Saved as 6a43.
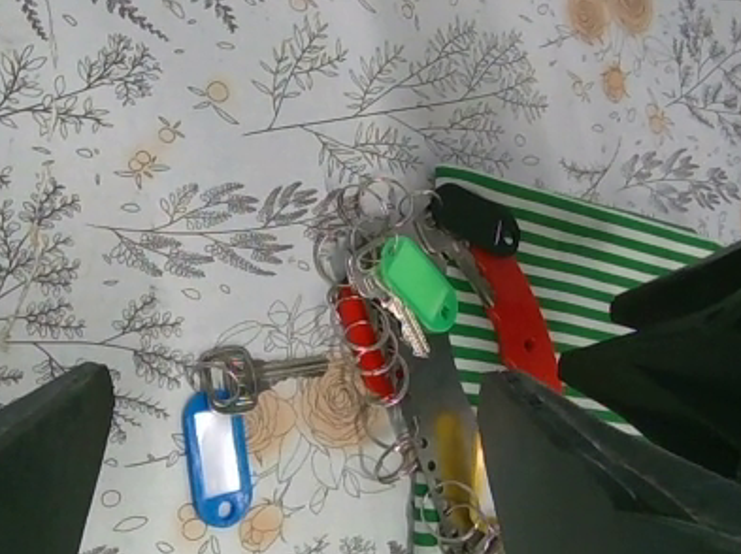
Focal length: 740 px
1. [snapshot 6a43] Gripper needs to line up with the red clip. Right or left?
right
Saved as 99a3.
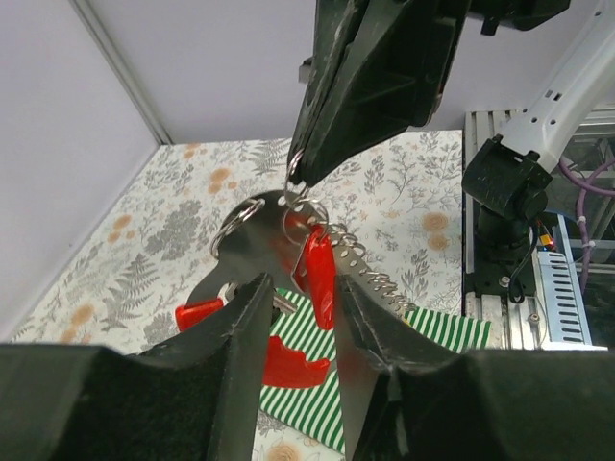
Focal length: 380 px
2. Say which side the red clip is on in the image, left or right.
left
